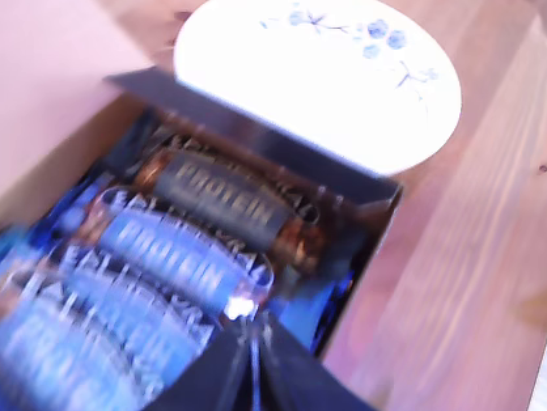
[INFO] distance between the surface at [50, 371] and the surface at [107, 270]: 0.059 m
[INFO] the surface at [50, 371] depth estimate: 0.208 m
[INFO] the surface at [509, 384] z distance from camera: 0.326 m
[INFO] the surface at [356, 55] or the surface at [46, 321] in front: the surface at [46, 321]
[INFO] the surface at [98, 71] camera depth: 0.280 m
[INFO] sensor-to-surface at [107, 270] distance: 0.258 m
